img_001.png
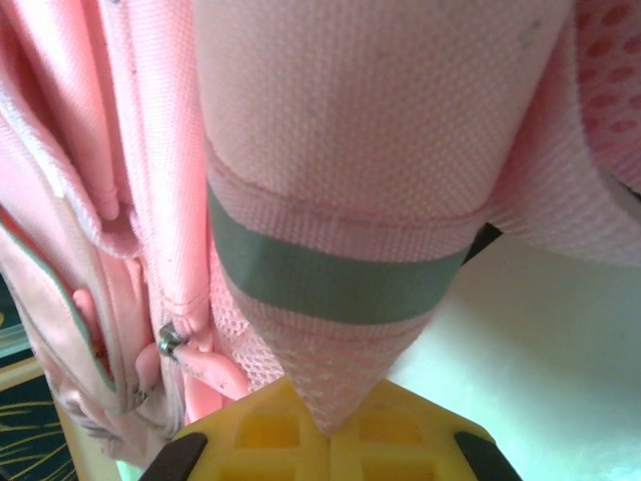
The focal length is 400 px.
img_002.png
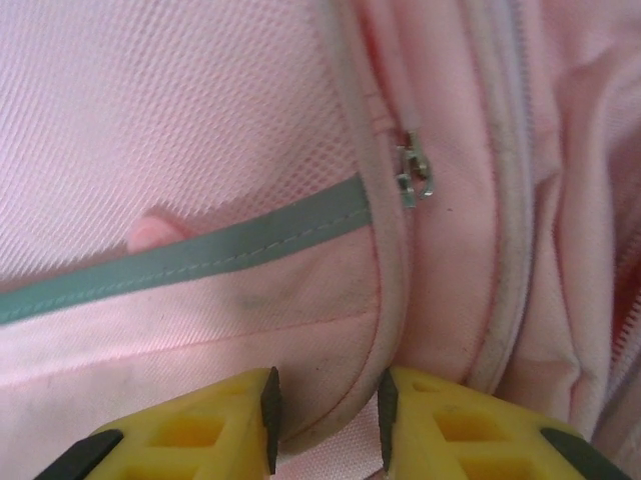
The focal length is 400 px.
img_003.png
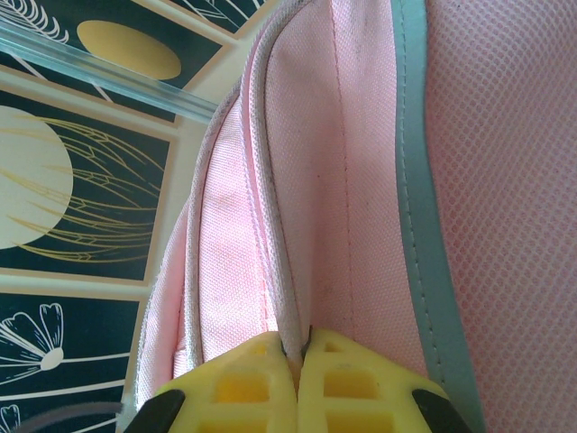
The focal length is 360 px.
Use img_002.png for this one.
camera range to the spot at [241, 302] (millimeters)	106
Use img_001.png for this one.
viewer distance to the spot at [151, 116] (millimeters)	76
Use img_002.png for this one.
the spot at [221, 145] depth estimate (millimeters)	91
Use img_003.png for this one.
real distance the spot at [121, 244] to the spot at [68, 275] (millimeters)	109
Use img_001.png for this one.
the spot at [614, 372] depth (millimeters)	74
